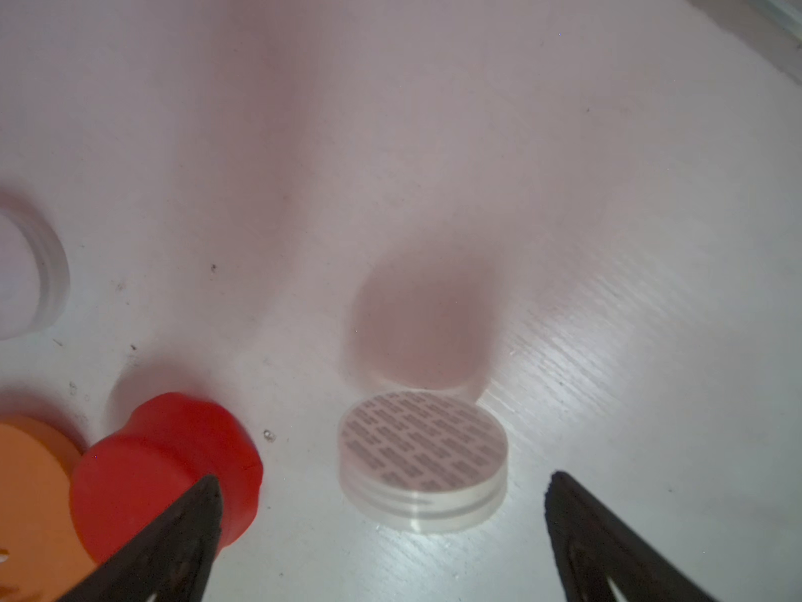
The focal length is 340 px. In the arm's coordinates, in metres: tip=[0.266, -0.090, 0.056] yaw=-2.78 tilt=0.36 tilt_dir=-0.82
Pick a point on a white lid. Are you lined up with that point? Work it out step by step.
White lid: at (0, 274)
Where the gripper would land: (405, 414)
Error right in the image ≈ -0.176 m
Error up in the image ≈ 0.052 m
Image right, in the arm's axes = (cos(yaw), sin(yaw)) = (cos(-2.78), sin(-2.78)) = (-0.935, -0.354)
Image up, in the arm's axes = (-sin(yaw), cos(yaw)) = (0.354, -0.935)
Move = error right · image right + error up · image up = -0.176 · (-0.935, -0.354) + 0.052 · (0.354, -0.935) = (0.183, 0.014) m
New position = tip + move = (0.266, -0.090) + (0.183, 0.014) = (0.449, -0.076) m
Distance to move = √(0.183² + 0.014²) = 0.184 m
Lined up (within 0.02 m)? 0.184 ≥ 0.02, so no
